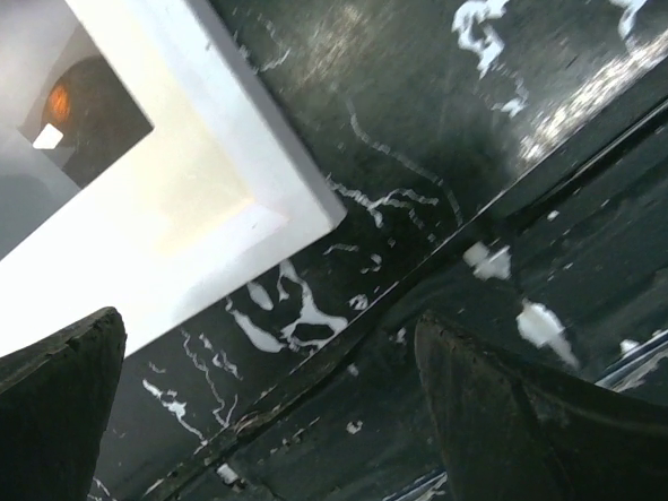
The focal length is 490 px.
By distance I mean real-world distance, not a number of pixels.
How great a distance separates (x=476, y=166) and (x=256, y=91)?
3.32 inches

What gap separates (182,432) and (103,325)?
0.442ft

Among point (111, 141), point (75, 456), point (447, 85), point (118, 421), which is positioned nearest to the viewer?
point (75, 456)

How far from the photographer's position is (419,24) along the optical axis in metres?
0.170

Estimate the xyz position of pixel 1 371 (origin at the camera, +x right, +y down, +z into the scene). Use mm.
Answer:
(-64, 23, 87)

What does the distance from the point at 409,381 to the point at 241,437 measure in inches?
3.48

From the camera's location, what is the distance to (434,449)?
21.8 cm

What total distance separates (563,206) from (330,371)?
0.112 metres

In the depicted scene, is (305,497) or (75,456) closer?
(75,456)

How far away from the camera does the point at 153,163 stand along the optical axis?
0.634 feet

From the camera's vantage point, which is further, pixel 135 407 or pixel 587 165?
pixel 135 407

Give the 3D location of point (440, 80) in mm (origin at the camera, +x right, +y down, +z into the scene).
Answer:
(36, -58, 174)

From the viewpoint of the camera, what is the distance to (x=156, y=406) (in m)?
0.236

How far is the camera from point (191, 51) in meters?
0.177

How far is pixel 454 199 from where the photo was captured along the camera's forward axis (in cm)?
18.5

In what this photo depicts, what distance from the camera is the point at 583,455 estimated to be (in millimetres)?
74

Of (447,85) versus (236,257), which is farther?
(236,257)

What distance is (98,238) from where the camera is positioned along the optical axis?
0.683 ft

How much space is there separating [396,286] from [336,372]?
0.162 feet

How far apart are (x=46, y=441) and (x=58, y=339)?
0.081 ft

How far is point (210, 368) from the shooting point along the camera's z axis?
224 millimetres

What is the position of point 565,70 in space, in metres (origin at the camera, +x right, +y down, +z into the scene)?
(0.074, -0.058, 0.167)

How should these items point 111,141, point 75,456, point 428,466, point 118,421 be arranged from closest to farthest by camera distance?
1. point 75,456
2. point 111,141
3. point 428,466
4. point 118,421
